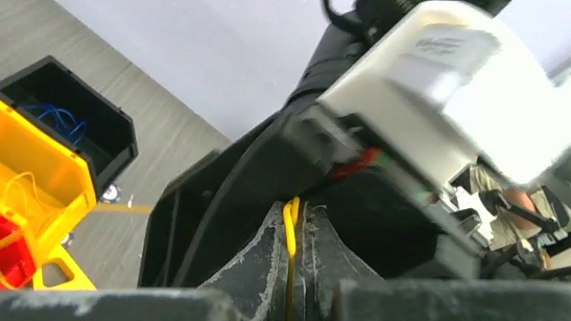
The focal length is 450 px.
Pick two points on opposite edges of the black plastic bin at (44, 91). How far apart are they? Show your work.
Real span: about 18.2 cm
Opposite edges: (23, 69), (125, 168)
Span in the image = sqrt((125 - 23)^2 + (168 - 69)^2) = 142 px
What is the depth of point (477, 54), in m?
0.114
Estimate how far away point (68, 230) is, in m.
0.540
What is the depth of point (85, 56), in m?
0.785
